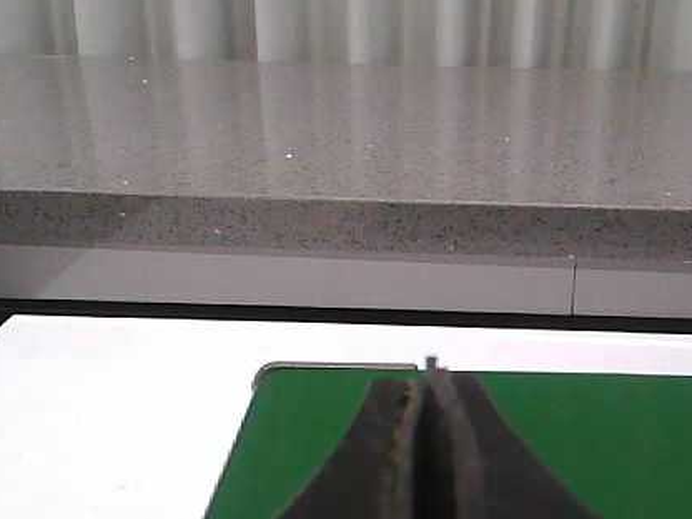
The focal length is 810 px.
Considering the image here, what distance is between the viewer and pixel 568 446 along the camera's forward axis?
338mm

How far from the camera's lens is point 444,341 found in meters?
0.573

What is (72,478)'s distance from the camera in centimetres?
44.2

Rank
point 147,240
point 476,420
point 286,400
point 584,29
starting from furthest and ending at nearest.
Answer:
point 584,29, point 147,240, point 286,400, point 476,420

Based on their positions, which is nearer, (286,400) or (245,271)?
(286,400)

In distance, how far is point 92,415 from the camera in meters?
0.499

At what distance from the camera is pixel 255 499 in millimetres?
316

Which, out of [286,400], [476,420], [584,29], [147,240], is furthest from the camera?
[584,29]

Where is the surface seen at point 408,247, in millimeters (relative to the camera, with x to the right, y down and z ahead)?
(44, -9, 575)

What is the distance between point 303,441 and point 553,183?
32.5 cm

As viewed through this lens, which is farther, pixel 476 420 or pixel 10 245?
pixel 10 245

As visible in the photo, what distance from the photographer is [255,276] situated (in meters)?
0.606

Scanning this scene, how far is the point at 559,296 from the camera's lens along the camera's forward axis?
58.2 cm

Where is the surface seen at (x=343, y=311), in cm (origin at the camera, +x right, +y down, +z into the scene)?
(-0.2, 3.9, 61.1)

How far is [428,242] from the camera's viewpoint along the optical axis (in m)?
0.571

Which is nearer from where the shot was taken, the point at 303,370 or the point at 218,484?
the point at 218,484

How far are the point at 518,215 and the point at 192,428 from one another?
0.252m

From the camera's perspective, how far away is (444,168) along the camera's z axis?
2.075 ft

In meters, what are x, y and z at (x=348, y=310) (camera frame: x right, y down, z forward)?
(0.002, 0.038, 0.610)

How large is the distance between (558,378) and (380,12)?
71.0cm

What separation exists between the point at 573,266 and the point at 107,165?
36.1 centimetres

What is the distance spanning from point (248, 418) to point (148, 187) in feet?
0.908

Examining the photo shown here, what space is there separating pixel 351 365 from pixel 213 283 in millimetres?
237
